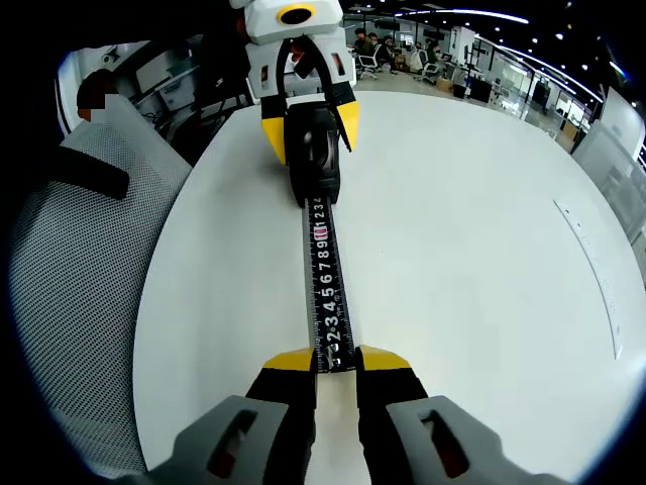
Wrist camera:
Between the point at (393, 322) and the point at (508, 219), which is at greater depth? the point at (508, 219)
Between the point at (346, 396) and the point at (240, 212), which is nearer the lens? The point at (346, 396) is the nearer one.
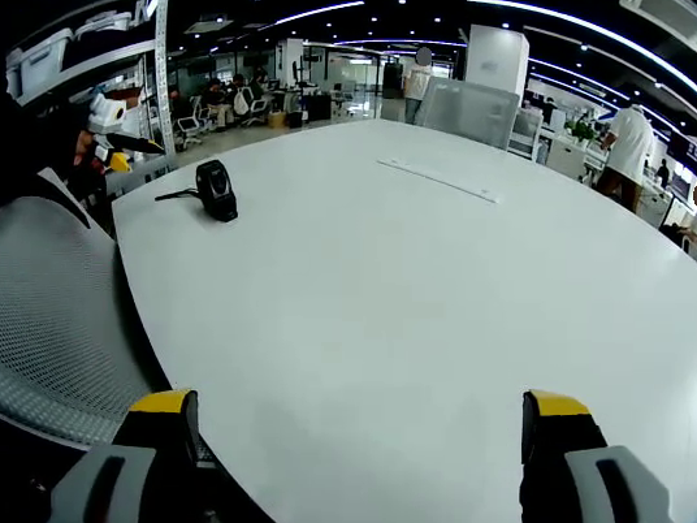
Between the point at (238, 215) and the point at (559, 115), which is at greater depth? the point at (559, 115)
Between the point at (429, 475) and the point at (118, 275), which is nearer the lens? The point at (429, 475) is the nearer one.
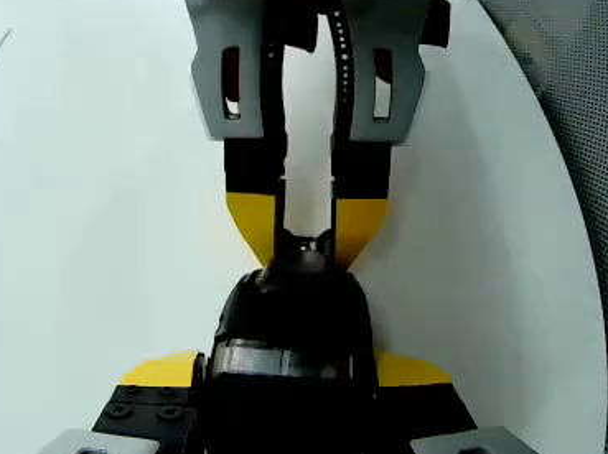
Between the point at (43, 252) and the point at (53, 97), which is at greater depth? the point at (53, 97)
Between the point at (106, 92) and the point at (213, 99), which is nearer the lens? The point at (213, 99) is the nearer one.
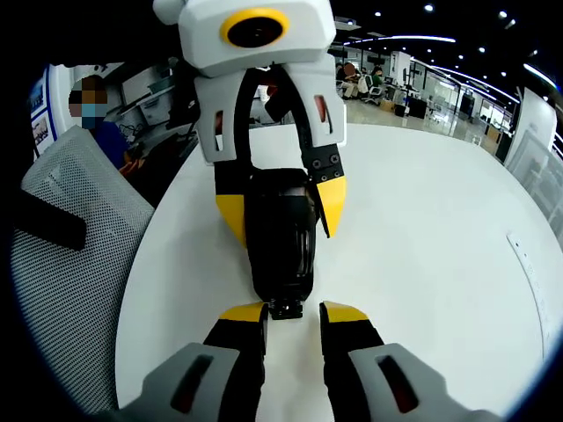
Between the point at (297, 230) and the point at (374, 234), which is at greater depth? the point at (374, 234)
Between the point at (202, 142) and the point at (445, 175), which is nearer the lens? The point at (202, 142) is the nearer one.
